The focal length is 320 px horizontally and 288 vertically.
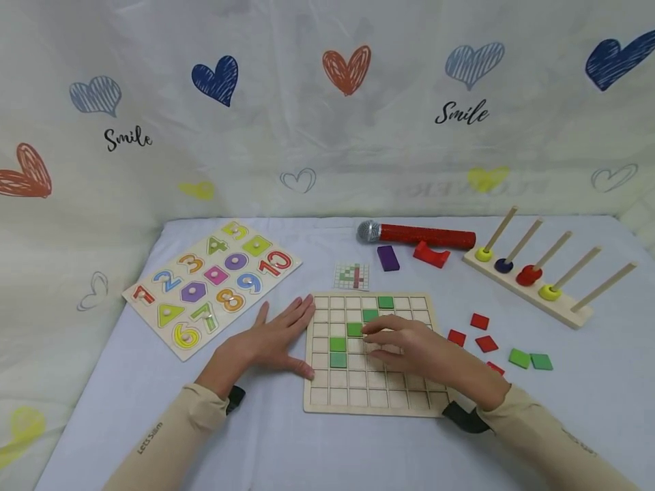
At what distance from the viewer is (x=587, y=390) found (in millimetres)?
487

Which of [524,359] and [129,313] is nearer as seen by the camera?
[524,359]

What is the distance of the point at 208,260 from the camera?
2.190ft

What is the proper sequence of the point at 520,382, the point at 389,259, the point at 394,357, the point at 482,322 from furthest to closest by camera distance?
the point at 389,259 → the point at 482,322 → the point at 520,382 → the point at 394,357

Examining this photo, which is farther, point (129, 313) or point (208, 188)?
point (208, 188)

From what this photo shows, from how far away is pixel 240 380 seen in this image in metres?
0.502

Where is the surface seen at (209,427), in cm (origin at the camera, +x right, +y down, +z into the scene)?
(-14.4, 24.7, 38.3)

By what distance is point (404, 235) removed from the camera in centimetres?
66.8

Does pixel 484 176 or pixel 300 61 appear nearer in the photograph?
pixel 300 61

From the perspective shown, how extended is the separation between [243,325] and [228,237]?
0.783ft

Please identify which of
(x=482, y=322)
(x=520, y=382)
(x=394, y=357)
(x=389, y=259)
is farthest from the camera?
(x=389, y=259)

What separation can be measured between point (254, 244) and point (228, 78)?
34.9 cm

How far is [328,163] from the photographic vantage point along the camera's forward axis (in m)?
0.662

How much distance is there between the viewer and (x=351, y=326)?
559 mm

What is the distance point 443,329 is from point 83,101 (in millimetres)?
694

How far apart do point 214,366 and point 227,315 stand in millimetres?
165

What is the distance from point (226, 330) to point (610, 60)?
76.0 cm

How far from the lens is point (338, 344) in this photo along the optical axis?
0.537 m

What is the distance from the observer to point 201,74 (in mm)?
515

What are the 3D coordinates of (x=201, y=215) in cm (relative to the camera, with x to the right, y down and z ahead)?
(-30.2, -8.0, 74.8)

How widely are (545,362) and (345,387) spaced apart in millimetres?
308

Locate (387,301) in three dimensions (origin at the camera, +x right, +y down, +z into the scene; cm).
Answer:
(10.8, 11.4, 59.2)

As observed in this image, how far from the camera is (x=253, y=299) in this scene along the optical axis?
0.602m
